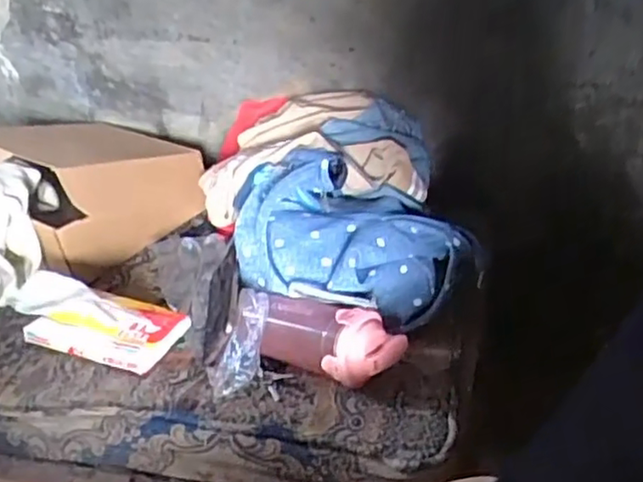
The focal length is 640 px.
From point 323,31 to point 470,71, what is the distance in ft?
0.751

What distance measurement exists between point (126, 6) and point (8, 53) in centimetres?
25.8

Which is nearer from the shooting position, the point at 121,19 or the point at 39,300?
the point at 39,300

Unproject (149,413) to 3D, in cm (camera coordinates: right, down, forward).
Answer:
(-18.8, 18.9, 71.3)

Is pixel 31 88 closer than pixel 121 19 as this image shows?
No

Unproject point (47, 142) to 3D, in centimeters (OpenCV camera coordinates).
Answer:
(-38.7, -14.0, 92.9)

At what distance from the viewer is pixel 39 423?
0.740 meters

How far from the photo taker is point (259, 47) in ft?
3.131

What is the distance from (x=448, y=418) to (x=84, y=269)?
0.527 m

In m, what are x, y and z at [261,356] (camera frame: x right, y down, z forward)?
(-0.070, 0.135, 0.753)

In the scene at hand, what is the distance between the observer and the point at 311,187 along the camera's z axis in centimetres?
77.4

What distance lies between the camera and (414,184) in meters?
0.842

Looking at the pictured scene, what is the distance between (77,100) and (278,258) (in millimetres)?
541

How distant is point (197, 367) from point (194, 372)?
0.033 feet

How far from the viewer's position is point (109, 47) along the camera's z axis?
1.010 metres

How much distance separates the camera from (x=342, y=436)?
657 mm

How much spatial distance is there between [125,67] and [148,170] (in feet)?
0.744

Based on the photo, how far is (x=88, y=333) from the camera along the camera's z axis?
0.777 m

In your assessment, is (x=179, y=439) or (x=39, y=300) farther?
(x=39, y=300)

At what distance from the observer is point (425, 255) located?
0.774 meters

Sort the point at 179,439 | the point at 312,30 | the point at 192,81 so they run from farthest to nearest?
1. the point at 192,81
2. the point at 312,30
3. the point at 179,439

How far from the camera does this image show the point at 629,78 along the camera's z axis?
84.0 cm

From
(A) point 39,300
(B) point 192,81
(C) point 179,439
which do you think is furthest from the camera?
(B) point 192,81
